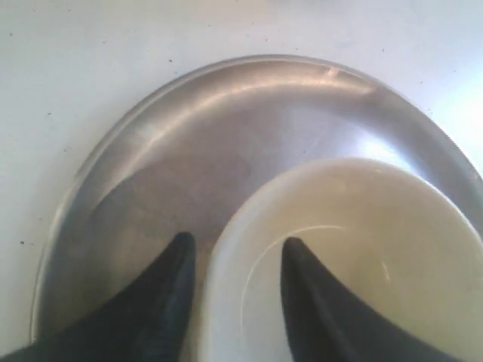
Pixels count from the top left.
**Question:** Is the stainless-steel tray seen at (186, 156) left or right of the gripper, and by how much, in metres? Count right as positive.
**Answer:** -0.03

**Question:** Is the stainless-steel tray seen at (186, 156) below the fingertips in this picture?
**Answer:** no

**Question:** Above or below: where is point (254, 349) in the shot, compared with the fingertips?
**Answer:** below

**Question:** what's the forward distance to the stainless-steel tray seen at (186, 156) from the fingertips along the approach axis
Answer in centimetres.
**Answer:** 8

